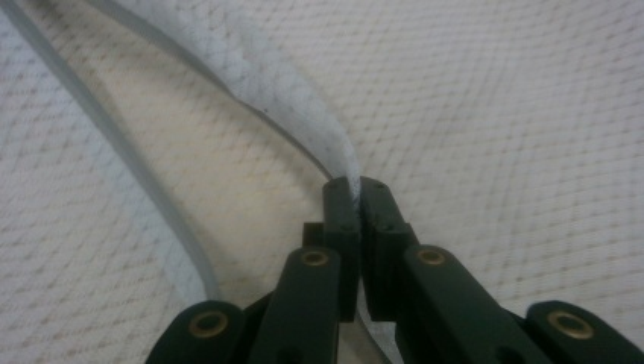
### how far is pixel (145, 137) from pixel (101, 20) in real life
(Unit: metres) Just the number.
0.071

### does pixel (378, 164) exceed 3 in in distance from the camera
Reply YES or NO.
YES.

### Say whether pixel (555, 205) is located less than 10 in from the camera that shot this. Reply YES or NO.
YES.

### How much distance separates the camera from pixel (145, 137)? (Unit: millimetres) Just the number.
135

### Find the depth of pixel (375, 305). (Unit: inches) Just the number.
3.1

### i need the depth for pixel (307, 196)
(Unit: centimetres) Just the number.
13.2

